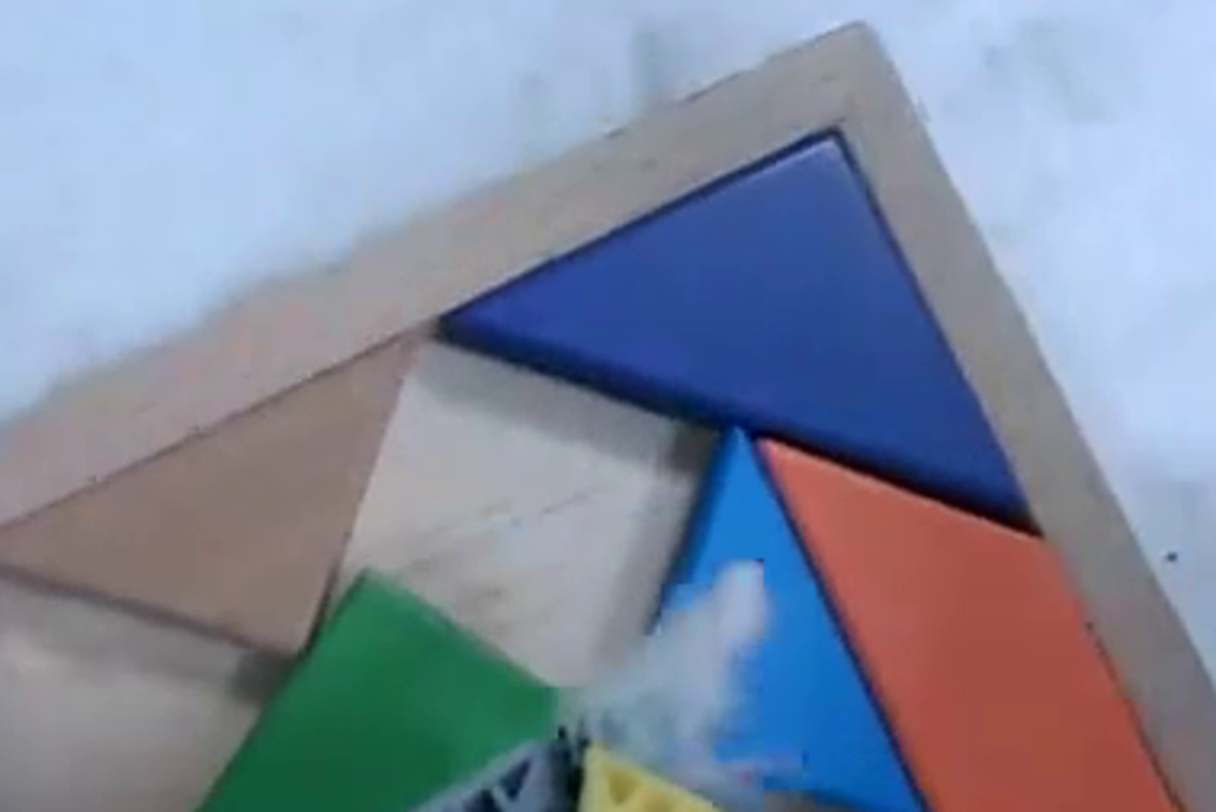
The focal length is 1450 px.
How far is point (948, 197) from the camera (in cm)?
16.3
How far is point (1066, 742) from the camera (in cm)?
15.6
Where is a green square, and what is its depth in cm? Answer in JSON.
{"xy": [357, 742], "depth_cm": 14.9}
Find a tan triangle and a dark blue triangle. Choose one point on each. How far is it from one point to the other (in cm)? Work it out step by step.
Tan triangle: pixel (229, 518), depth ~ 15.2 cm
Dark blue triangle: pixel (742, 309), depth ~ 15.7 cm
Gap in the image plane ~ 5.9 cm
Depth gap = 15.7 - 15.2 = 0.5 cm
Total distance = sqrt(gap in the image plane**2 + depth gap**2) = sqrt(5.9**2 + 0.5**2) = 5.9 cm
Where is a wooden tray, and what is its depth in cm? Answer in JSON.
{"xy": [357, 303], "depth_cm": 15.2}
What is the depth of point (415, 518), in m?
0.157
